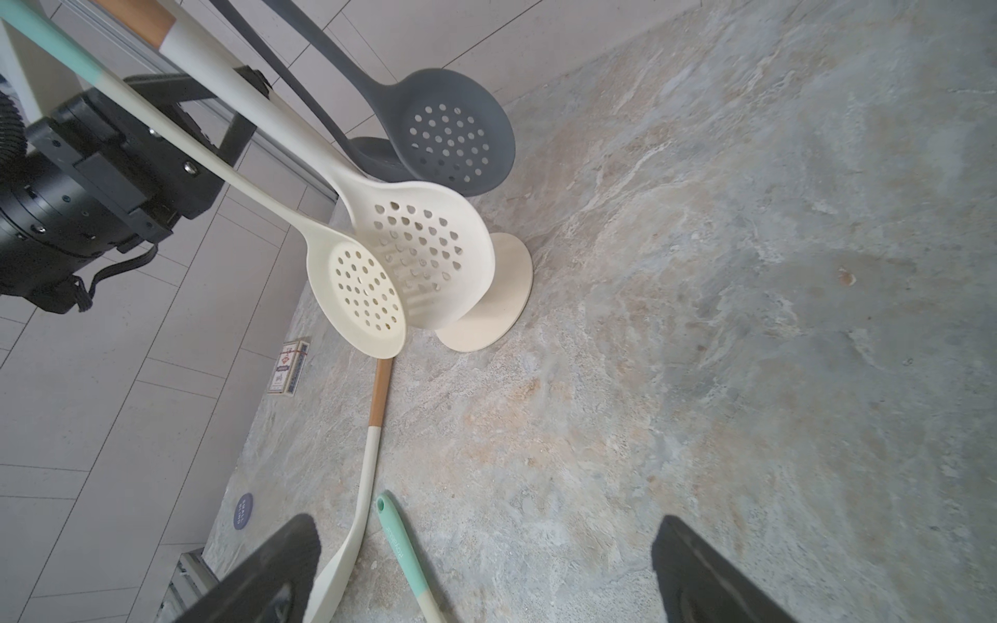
I want to touch the wooden handle @ 147,27. How should I move, in my own frame in millimeters?
Looks like 153 mm to the left, 132 mm up and 135 mm forward.

How far is the mint-green handle @ 389,517 from me, looking through this camera in millimeters?
360 mm or so.

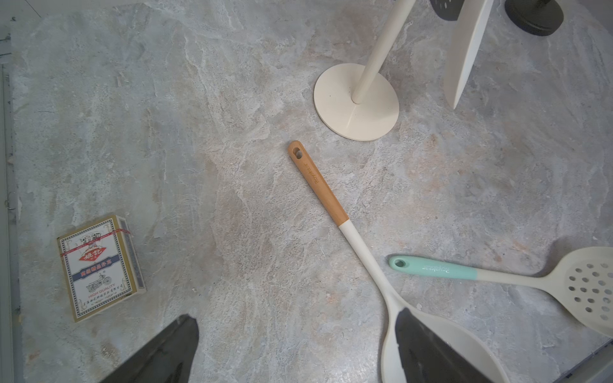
I want to touch the wooden handle @ 297,150. How should I move, in my own frame in millimeters?
Looks like 1 mm to the left, 13 mm up and 226 mm forward.

How far is the playing-card box @ 103,274 from me, looking through this camera in millimeters?
222 mm or so.

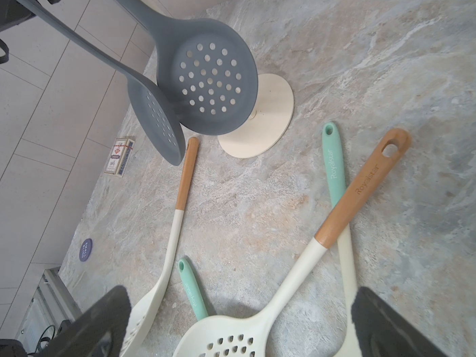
I want to touch the dark grey utensil @ 151,104. How should I move, in my own frame in millimeters?
Looks like 91 mm to the left, 36 mm up and 168 mm forward.

How far is the wooden handle @ 379,164 from me, looking through this camera in millimeters?
214 mm or so.

